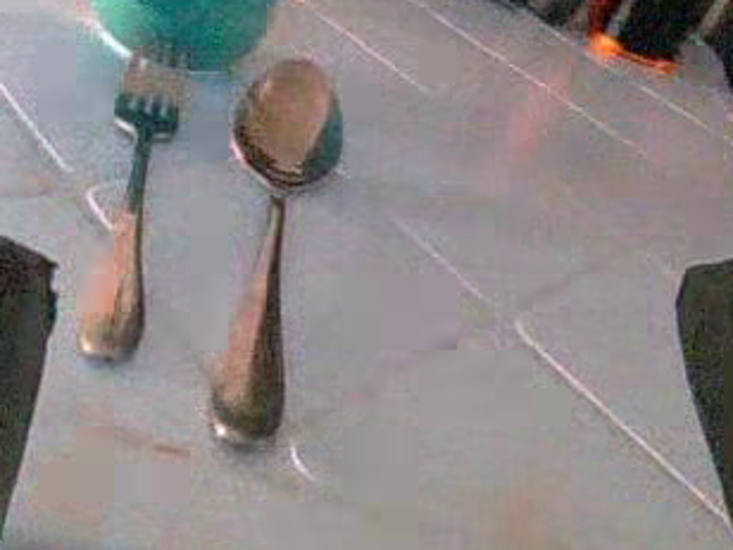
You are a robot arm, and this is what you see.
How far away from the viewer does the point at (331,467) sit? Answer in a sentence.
It's 225 mm away.
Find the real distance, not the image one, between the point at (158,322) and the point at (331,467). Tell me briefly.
Looks like 58 mm.
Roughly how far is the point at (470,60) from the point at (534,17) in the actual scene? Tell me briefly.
roughly 161 mm
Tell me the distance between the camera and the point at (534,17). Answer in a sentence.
That's 675 mm.
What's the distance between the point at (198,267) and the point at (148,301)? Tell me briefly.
Around 25 mm.
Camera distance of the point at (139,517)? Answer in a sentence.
It's roughly 192 mm from the lens.
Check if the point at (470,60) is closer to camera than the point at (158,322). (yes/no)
No.
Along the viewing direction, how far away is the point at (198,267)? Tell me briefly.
270 mm from the camera.
